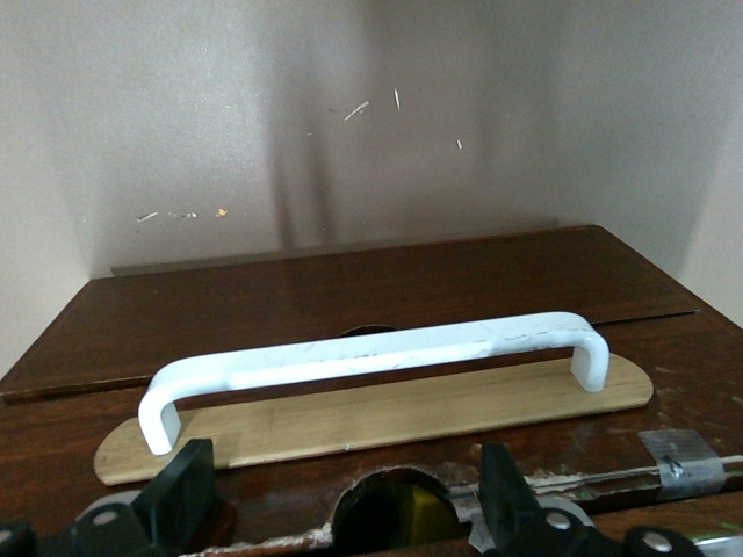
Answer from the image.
**Please state the horizontal and vertical adjustment that aligns the gripper's axis with the white handle. I need it in inches.**
left by 0.1 / up by 1.5

**What's the camera depth reading for the white handle in inches? Number only.**
6.0

